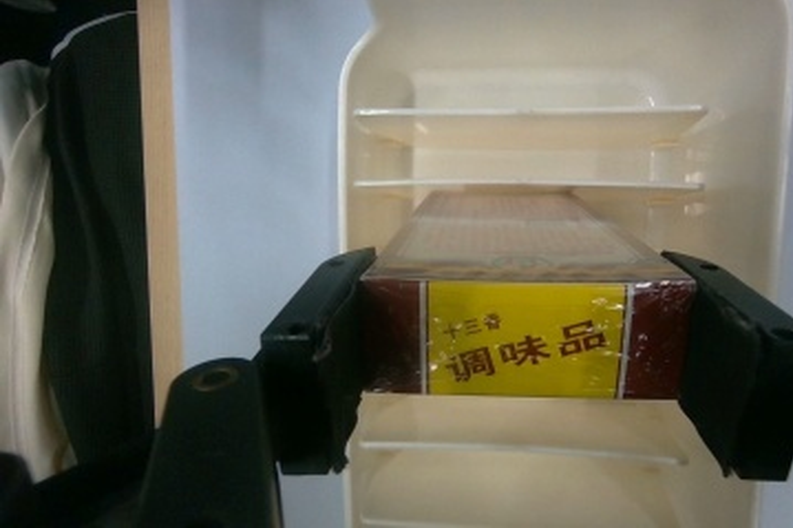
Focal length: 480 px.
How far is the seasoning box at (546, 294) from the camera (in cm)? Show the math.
Actual span ≈ 5.6 cm
Endpoints: (363, 294), (692, 294)
Apparent span = 692 − 363 = 329 px
Distance = focal length × actual span / apparent span = 480 × 5.6 / 329 = 8.2 cm
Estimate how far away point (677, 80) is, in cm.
20.5
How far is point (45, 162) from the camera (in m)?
0.290
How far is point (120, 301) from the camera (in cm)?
29.6
